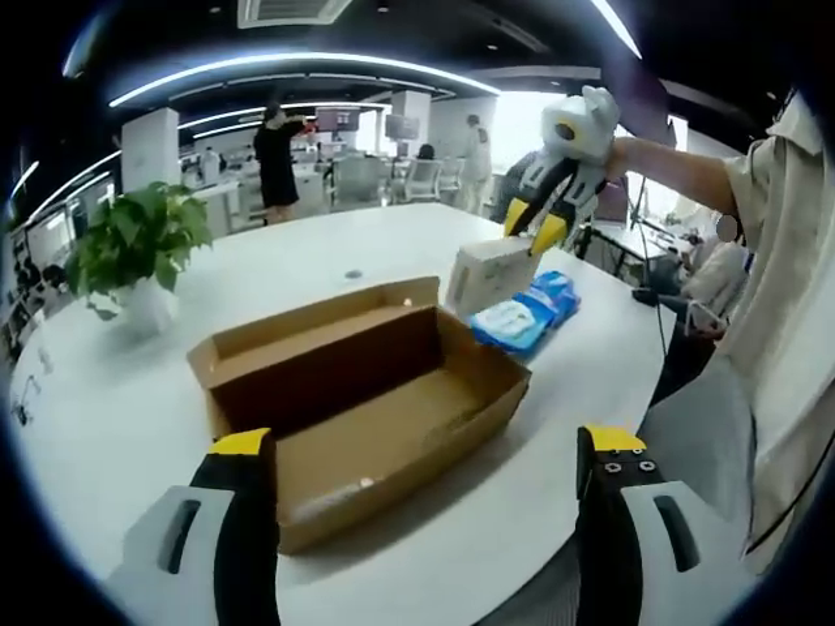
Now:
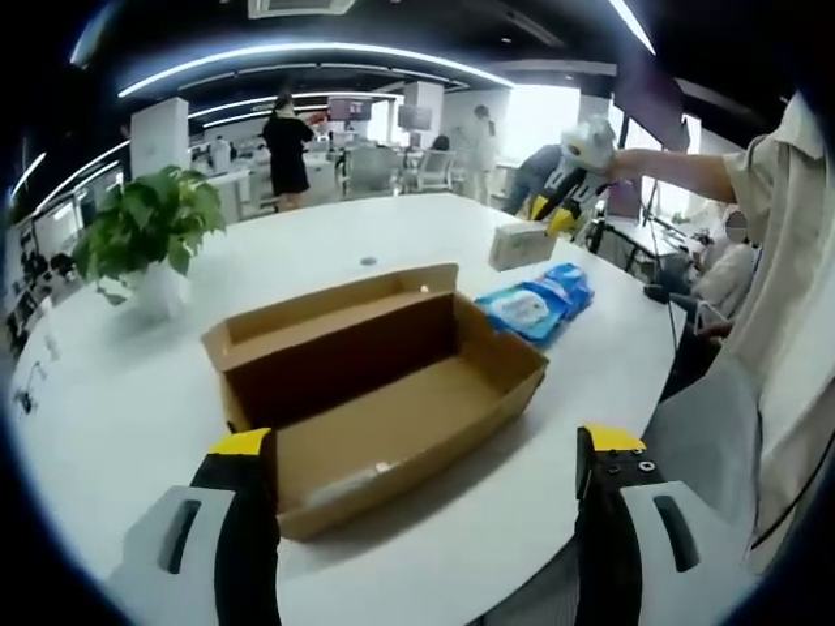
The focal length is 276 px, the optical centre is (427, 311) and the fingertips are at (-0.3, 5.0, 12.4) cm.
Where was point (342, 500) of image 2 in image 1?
[324, 516]
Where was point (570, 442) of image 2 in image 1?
[557, 451]
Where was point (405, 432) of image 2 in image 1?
[390, 445]
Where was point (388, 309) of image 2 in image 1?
[373, 323]
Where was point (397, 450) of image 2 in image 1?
[382, 464]
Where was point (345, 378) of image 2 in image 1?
[331, 393]
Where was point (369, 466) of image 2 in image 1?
[354, 481]
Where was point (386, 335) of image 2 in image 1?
[370, 350]
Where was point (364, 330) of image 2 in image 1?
[350, 344]
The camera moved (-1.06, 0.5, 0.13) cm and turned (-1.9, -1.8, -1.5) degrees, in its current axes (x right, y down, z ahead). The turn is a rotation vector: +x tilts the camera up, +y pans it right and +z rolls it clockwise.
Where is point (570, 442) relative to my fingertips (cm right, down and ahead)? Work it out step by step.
Same point in image 1: (557, 451)
Lens distortion: too large to triangulate
Depth ≈ 26.8 cm
Right of the camera ≈ 17.0 cm
Down from the camera ≈ 15.6 cm
From the fingertips = (right, down, depth) - fingertips = (17.0, 15.6, 26.8) - (-0.3, 5.0, 12.4) = (17.3, 10.6, 14.4) cm
Between the fingers? no
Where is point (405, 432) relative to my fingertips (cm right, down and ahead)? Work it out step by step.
Same point in image 1: (390, 445)
Lens distortion: small
With the camera's turn undone = (390, 445) rotated by (1.9, 1.8, 1.5) degrees = (396, 433)
Disparity in x = 396 - 405 = -9 px, too small to triangulate
Depth ≈ 27.5 cm
Right of the camera ≈ -2.4 cm
Down from the camera ≈ 13.0 cm
From the fingertips = (right, down, depth) - fingertips = (-2.4, 13.0, 27.5) - (-0.3, 5.0, 12.4) = (-2.1, 8.0, 15.1) cm
Between the fingers? no
